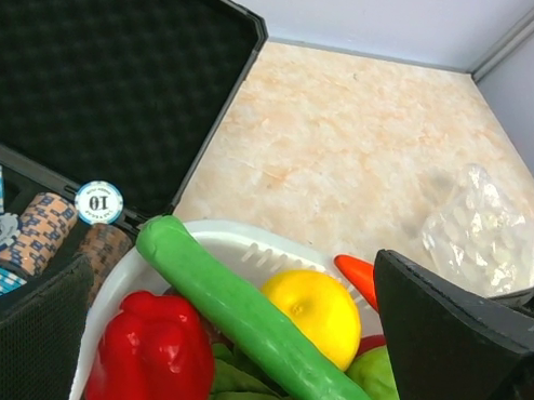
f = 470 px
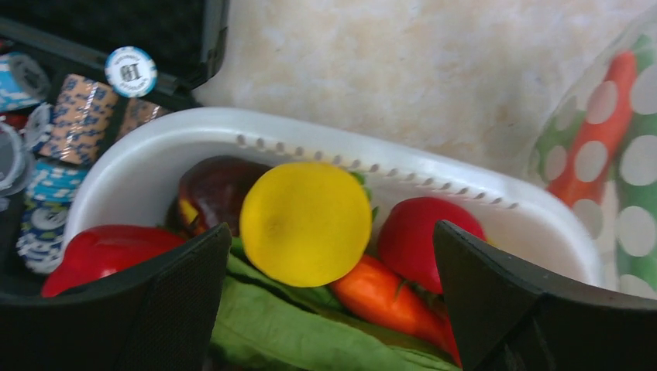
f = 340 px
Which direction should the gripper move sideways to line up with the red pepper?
Left

